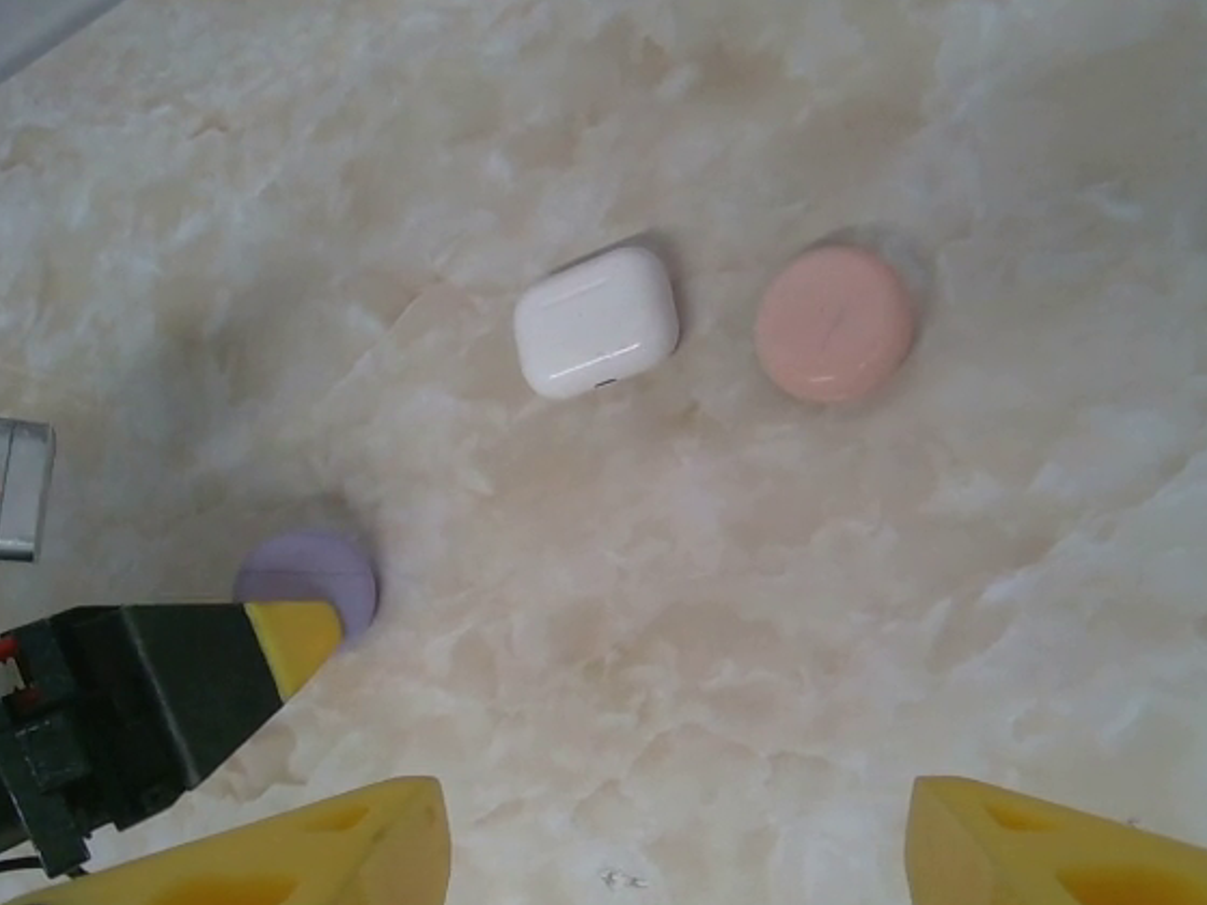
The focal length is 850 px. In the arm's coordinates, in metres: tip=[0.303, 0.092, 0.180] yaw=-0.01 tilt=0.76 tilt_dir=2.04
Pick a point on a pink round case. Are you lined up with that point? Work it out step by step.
Pink round case: pixel (837, 322)
Where the gripper would land, going straight down: (910, 732)
Error right in the image: about -0.010 m
Error up in the image: about 0.120 m
Image right, in the arm's axes = (cos(yaw), sin(yaw)) = (cos(-0.01), sin(-0.01)) = (1.000, -0.010)
Image up, in the arm's axes = (-sin(yaw), cos(yaw)) = (0.010, 1.000)
Move = error right * image right + error up * image up = -0.010 * (1.000, -0.010) + 0.120 * (0.010, 1.000) = (-0.009, 0.120) m
Goal = tip + move = (0.303, 0.092) + (-0.009, 0.120) = (0.294, 0.212) m
Distance to move = sqrt((-0.009)^2 + 0.120^2) = 0.120 m
Lined up (within 0.02 m)? 0.120 >= 0.02, so no
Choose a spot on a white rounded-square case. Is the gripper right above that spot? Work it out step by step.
White rounded-square case: pixel (598, 322)
Where the gripper would land, going straight down: (910, 732)
Error right in the image: about -0.092 m
Error up in the image: about 0.135 m
Image right, in the arm's axes = (cos(yaw), sin(yaw)) = (cos(-0.01), sin(-0.01)) = (1.000, -0.010)
Image up, in the arm's axes = (-sin(yaw), cos(yaw)) = (0.010, 1.000)
Move = error right * image right + error up * image up = -0.092 * (1.000, -0.010) + 0.135 * (0.010, 1.000) = (-0.091, 0.136) m
Goal = tip + move = (0.303, 0.092) + (-0.091, 0.136) = (0.212, 0.228) m
Distance to move = sqrt((-0.091)^2 + 0.136^2) = 0.164 m
Lined up (within 0.02 m)? 0.164 >= 0.02, so no
